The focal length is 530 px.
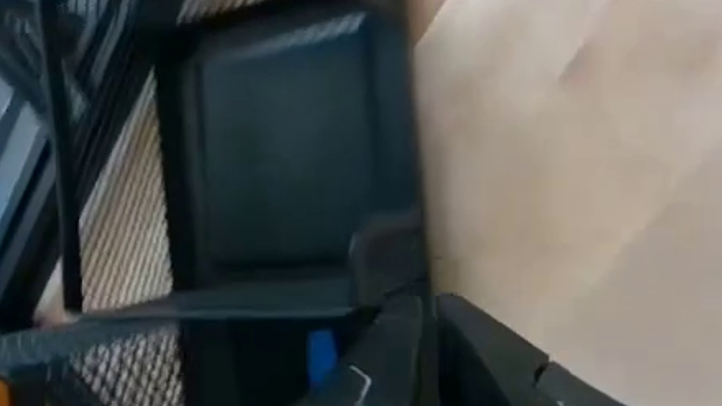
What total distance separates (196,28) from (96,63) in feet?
0.134

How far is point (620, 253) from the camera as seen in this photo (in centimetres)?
14.4

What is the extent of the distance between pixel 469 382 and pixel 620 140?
0.327 ft

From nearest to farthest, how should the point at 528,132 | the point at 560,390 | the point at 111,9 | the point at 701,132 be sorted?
the point at 560,390 → the point at 701,132 → the point at 528,132 → the point at 111,9

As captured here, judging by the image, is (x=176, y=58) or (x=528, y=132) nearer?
(x=528, y=132)

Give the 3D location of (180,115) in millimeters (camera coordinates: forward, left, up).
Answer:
(215, 71, 34)

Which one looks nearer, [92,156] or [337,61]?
[337,61]

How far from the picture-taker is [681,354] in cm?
13.7

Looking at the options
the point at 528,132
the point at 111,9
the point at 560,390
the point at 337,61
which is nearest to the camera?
the point at 560,390

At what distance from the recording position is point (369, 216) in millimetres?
178

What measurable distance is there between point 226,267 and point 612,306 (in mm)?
136

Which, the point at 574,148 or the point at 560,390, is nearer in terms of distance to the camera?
the point at 560,390

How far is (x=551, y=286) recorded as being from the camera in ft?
0.501

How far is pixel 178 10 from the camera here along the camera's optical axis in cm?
20.9

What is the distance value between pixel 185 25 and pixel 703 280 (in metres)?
0.197

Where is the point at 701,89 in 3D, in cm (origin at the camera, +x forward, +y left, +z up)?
(13.6, -9.0, 3.0)

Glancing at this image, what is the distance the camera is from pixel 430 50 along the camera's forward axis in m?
0.171

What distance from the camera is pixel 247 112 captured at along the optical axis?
201 millimetres

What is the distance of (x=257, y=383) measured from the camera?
0.612 ft

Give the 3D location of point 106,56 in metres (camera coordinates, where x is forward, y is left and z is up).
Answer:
(0.211, 0.097, 0.056)

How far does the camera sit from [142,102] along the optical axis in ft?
0.724

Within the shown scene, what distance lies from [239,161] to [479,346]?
0.145 metres
